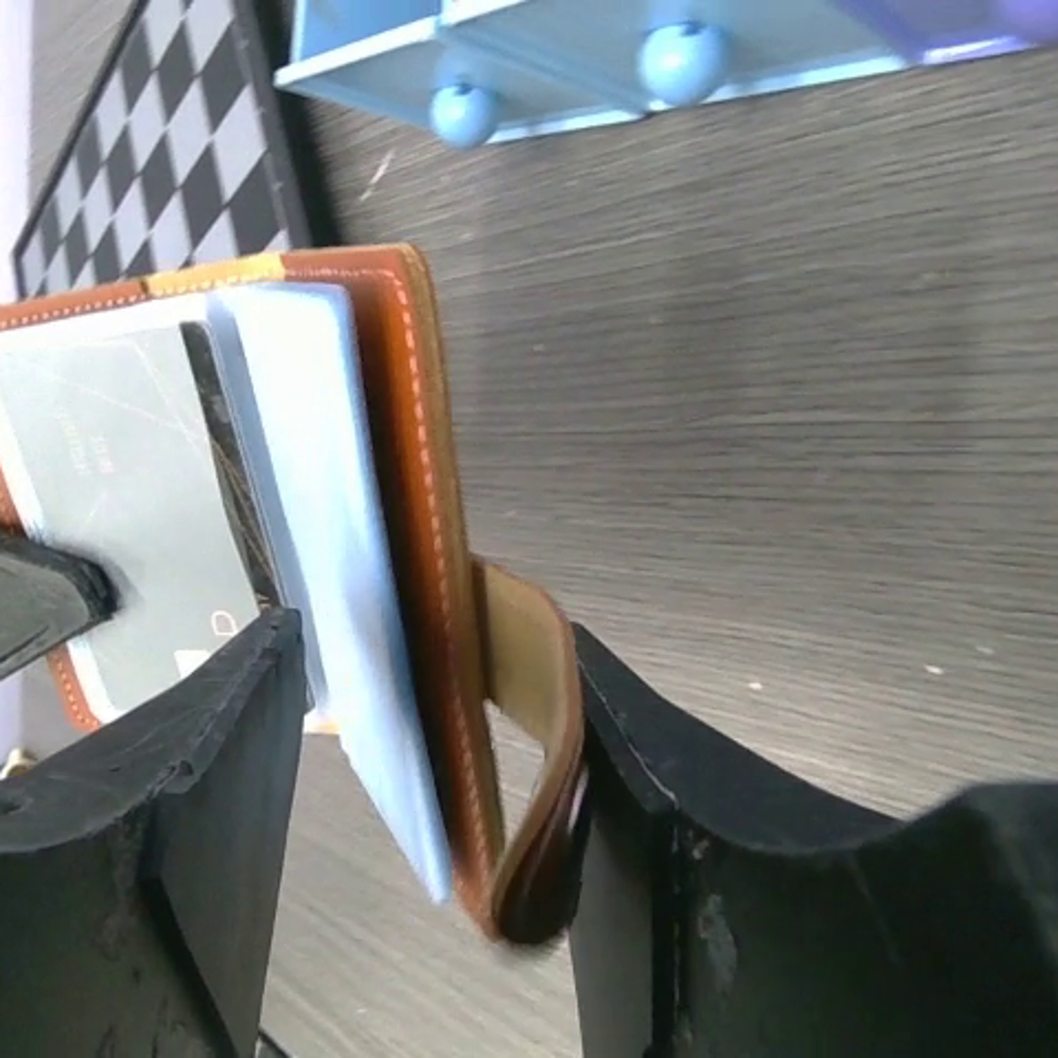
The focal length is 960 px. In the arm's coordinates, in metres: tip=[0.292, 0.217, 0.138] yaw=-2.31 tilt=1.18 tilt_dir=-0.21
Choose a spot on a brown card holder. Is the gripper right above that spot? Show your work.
Brown card holder: pixel (490, 629)
Where the gripper would land: (419, 639)
Error right in the image ≈ 0.019 m
Error up in the image ≈ 0.003 m
Image right, in the arm's axes = (cos(yaw), sin(yaw)) = (cos(-2.31), sin(-2.31)) = (-0.674, -0.739)
Image up, in the arm's axes = (-sin(yaw), cos(yaw)) = (0.739, -0.674)
Move = error right · image right + error up · image up = 0.019 · (-0.674, -0.739) + 0.003 · (0.739, -0.674) = (-0.011, -0.016) m
Goal = tip + move = (0.292, 0.217) + (-0.011, -0.016) = (0.281, 0.201) m
Distance to move = √((-0.011)² + (-0.016)²) = 0.019 m
Lined up (within 0.02 m)? 0.019 < 0.02, so yes
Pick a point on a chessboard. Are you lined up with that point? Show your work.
Chessboard: pixel (177, 192)
Where the gripper would land: (419, 639)
Error right in the image ≈ -0.297 m
Error up in the image ≈ 0.186 m
Image right, in the arm's axes = (cos(yaw), sin(yaw)) = (cos(-2.31), sin(-2.31)) = (-0.674, -0.739)
Image up, in the arm's axes = (-sin(yaw), cos(yaw)) = (0.739, -0.674)
Move = error right · image right + error up · image up = -0.297 · (-0.674, -0.739) + 0.186 · (0.739, -0.674) = (0.338, 0.094) m
Goal = tip + move = (0.292, 0.217) + (0.338, 0.094) = (0.630, 0.311) m
Distance to move = √(0.338² + 0.094²) = 0.351 m
Lined up (within 0.02 m)? 0.351 ≥ 0.02, so no
